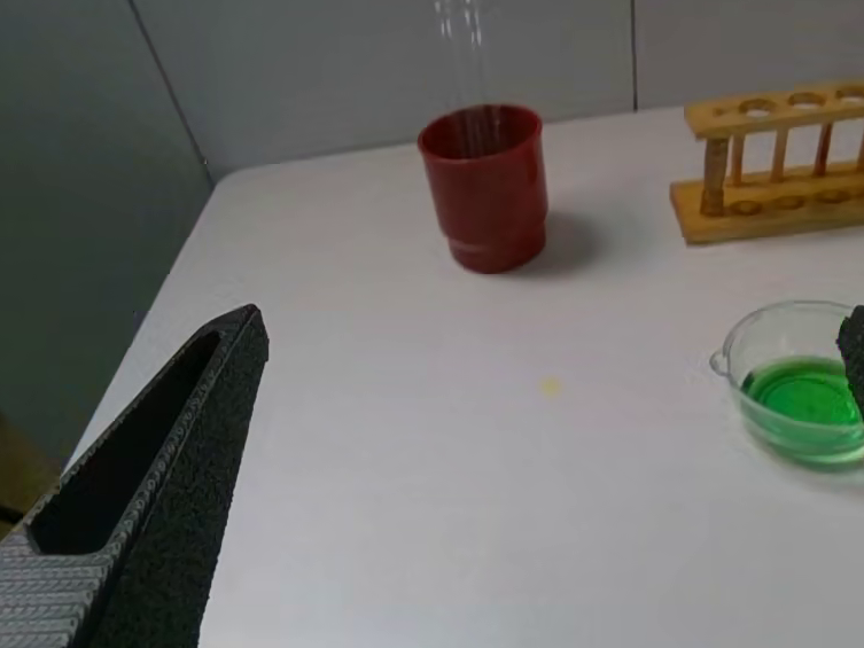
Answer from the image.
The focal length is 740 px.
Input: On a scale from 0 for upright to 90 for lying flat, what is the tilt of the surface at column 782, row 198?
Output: 85 degrees
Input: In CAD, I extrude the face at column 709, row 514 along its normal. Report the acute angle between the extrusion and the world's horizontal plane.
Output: 90 degrees
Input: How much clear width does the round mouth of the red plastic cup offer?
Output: 7.7 centimeters
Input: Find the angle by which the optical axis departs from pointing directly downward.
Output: 51 degrees
